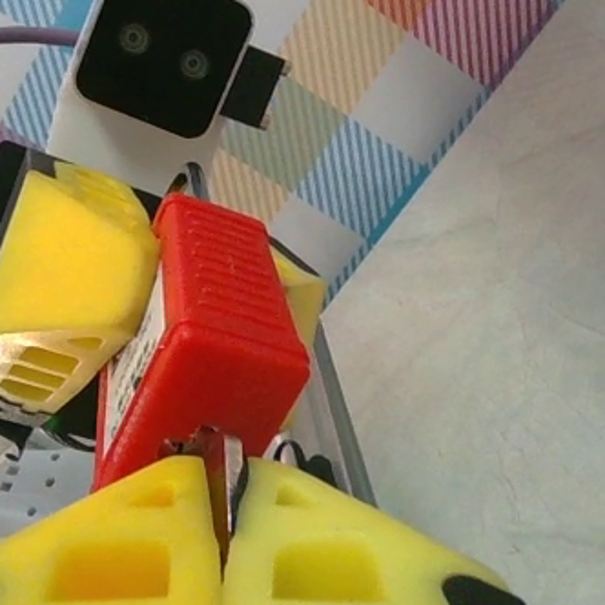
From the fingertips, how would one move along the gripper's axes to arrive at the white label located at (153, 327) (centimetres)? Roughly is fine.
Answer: left by 1 centimeter, then up by 1 centimeter, then forward by 2 centimeters
